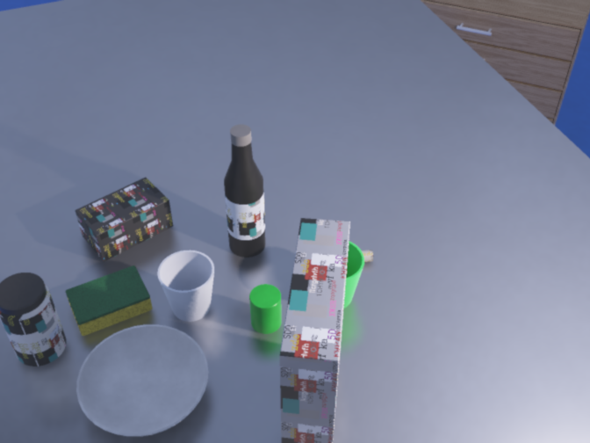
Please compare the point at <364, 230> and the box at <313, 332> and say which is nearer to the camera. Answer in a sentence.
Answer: Of the point at <364, 230> and the box at <313, 332>, the lower depth value goes to the box at <313, 332>.
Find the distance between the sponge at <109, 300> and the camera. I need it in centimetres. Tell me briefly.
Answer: Measured from the camera, the sponge at <109, 300> is 105.6cm away.
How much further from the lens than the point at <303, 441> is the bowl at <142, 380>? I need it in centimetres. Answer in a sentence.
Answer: The additional distance from the camera to the bowl at <142, 380>, beyond the point at <303, 441>, is 17.8cm.
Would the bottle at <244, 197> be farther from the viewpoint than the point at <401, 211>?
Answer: No
